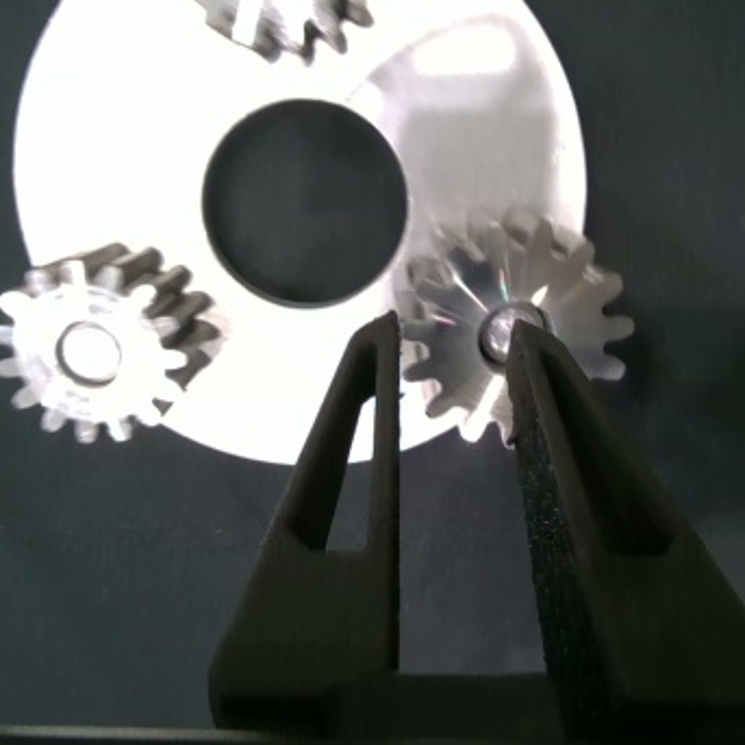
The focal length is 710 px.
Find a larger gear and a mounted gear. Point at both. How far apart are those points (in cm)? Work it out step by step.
Larger gear: pixel (507, 279), depth ~ 14.4 cm
Mounted gear: pixel (111, 339), depth ~ 15.7 cm
Difference in the image plane ~ 8.7 cm
Depth difference = 15.7 - 14.4 = 1.3 cm
Total distance = sqrt(difference in the image plane**2 + depth difference**2) = sqrt(8.7**2 + 1.3**2) = 8.8 cm
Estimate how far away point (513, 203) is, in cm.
18.4
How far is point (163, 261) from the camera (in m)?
0.179
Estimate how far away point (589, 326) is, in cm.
14.7
